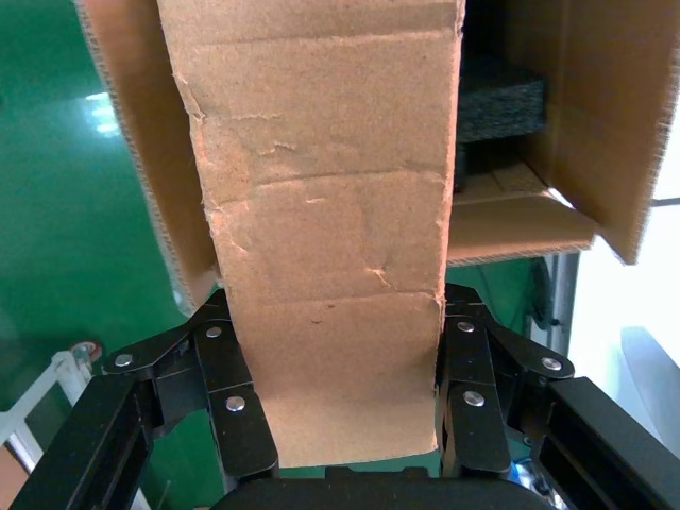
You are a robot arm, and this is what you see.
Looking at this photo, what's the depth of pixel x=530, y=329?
about 129.8 centimeters
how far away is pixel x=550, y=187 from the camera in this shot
about 39.2 centimeters
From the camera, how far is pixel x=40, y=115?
about 102.9 centimeters
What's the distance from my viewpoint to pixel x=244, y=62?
about 9.3 centimeters
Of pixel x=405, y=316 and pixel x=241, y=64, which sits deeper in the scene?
pixel x=405, y=316
